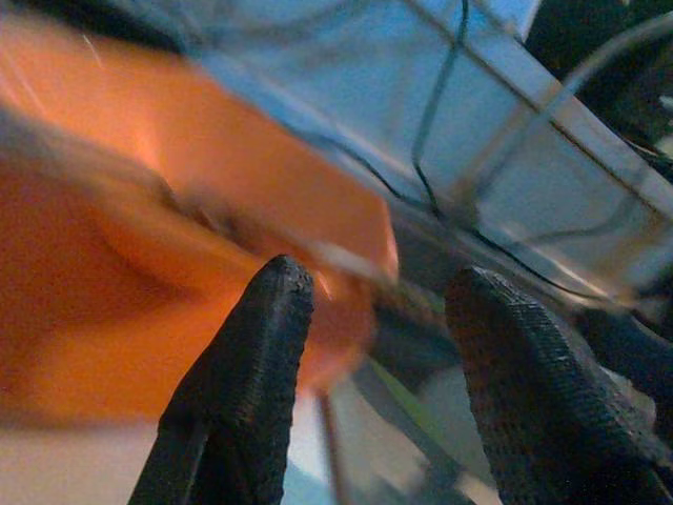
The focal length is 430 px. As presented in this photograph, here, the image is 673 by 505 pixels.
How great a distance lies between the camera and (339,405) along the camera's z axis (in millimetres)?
220

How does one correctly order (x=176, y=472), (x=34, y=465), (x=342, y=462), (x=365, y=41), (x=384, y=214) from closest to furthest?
(x=176, y=472) → (x=34, y=465) → (x=342, y=462) → (x=384, y=214) → (x=365, y=41)

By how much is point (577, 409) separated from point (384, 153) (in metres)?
0.524

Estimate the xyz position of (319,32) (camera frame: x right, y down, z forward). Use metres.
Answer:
(-0.022, -0.244, 0.461)

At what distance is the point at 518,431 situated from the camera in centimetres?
6.5

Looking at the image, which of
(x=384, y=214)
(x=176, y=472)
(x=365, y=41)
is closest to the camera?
(x=176, y=472)

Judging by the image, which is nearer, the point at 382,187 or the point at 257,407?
the point at 257,407

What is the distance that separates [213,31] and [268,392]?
0.477 m

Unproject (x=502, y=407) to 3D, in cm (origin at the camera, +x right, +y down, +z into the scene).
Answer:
(2.7, 2.5, 7.0)

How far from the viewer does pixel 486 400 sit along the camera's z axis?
75mm

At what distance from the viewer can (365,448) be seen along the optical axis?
208 millimetres

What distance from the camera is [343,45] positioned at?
473 mm

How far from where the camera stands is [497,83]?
51.7cm

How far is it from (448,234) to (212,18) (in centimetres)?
37.8

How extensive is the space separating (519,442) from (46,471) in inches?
5.59

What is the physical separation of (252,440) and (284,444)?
0.044 ft

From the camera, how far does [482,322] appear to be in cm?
8.3

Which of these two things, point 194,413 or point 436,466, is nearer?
point 194,413

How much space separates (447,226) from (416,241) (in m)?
0.083

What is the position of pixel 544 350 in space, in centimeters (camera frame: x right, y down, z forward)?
(3.3, 1.5, 6.7)

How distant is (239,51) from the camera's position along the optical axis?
46.2cm

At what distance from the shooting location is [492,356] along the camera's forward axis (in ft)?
0.247

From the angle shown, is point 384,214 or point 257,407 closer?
point 257,407
